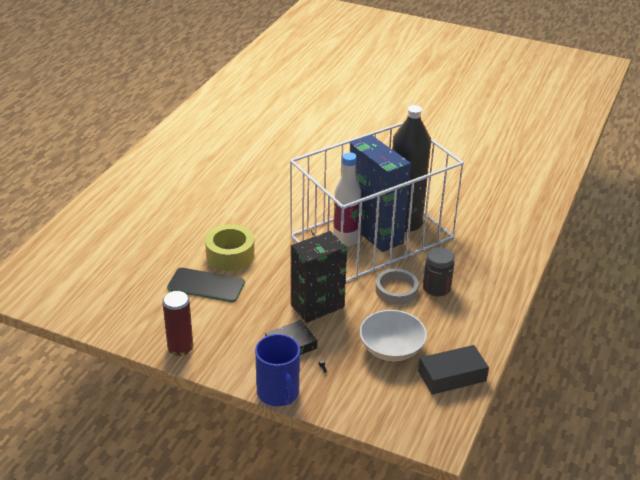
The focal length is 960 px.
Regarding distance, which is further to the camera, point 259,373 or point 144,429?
point 144,429

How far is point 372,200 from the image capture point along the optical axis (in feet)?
7.158

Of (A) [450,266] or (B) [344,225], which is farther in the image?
(B) [344,225]

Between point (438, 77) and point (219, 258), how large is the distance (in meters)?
1.094

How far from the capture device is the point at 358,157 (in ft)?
7.114

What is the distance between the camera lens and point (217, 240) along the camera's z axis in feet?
7.245

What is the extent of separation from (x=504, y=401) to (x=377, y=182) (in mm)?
885

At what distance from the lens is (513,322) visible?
2.044 metres

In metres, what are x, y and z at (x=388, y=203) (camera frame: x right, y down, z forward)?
(0.153, -0.082, 2.143)

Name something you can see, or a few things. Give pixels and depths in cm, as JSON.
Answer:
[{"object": "box", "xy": [453, 369], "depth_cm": 187.4}]

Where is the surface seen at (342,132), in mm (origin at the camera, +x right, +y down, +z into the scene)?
(62, -296, 2641)

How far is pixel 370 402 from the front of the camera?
1857mm

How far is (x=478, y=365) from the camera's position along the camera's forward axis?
1884 mm

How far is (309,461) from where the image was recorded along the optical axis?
8.212 feet

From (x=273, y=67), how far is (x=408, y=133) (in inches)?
35.71

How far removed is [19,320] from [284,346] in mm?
590

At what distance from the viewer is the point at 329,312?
2.052m

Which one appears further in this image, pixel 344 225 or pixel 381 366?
pixel 344 225
